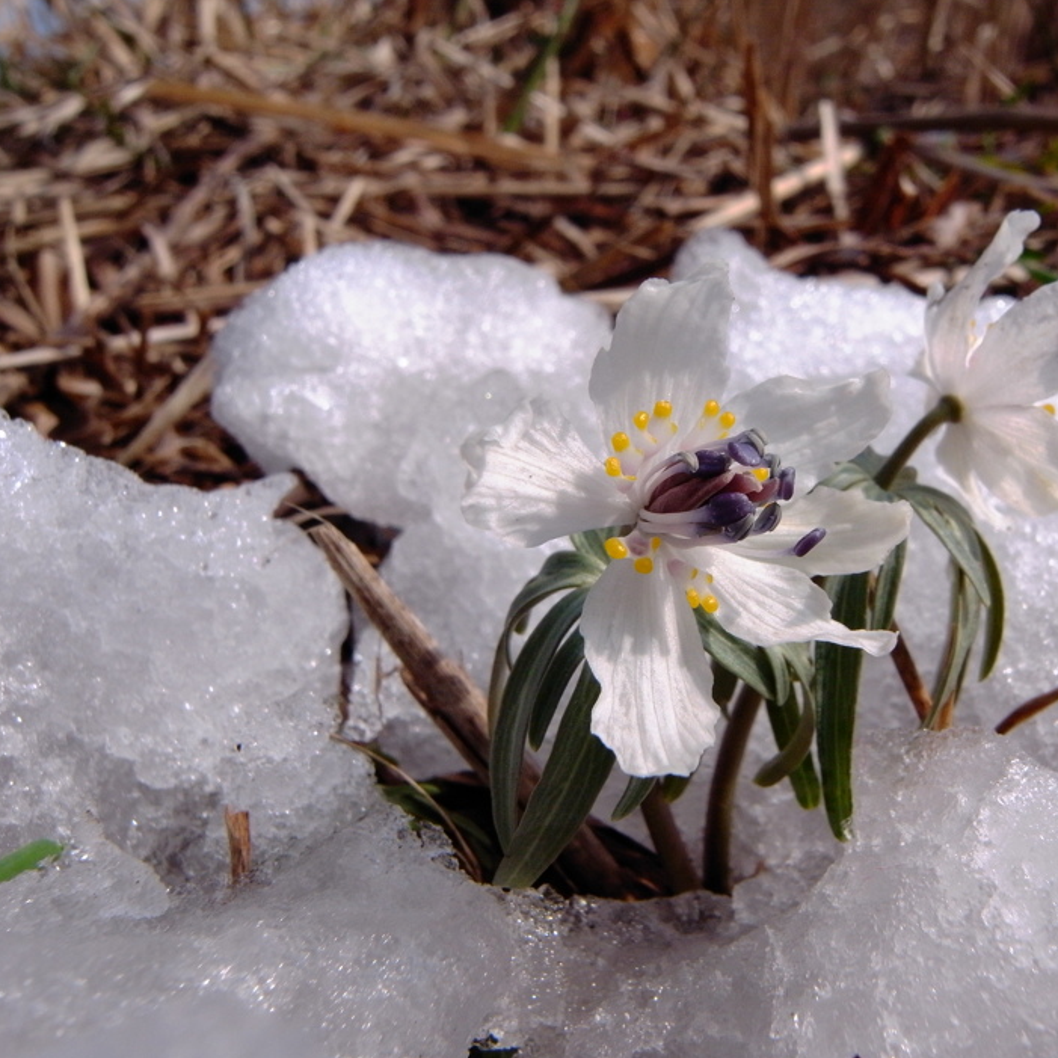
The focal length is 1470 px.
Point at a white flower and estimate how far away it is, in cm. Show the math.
Location: (688, 512)
Opposite edges: (679, 771), (704, 272)
Apparent size = sqrt((704 - 679)^2 + (771 - 272)^2) = 500 px
True size: about 2.0 cm
Distance = focal length * true size / apparent size = 1470 * 2.0 / 500 = 5.9 cm
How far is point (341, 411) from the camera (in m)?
0.094
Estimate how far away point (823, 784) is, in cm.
6.5
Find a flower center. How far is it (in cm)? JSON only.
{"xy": [698, 483], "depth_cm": 5.8}
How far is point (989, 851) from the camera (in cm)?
6.3
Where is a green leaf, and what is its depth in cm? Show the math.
Location: (841, 701)
Opposite edges: (835, 833), (847, 574)
Apparent size = sqrt((847 - 835)^2 + (833 - 574)^2) = 259 px
True size: about 1.1 cm
Distance = focal length * true size / apparent size = 1470 * 1.1 / 259 = 6.2 cm
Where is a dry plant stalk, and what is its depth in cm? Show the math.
Location: (453, 696)
Opposite edges: (313, 527), (613, 894)
Apparent size = sqrt((613 - 313)^2 + (894 - 527)^2) = 474 px
True size: about 2.3 cm
Distance = focal length * true size / apparent size = 1470 * 2.3 / 474 = 7.1 cm
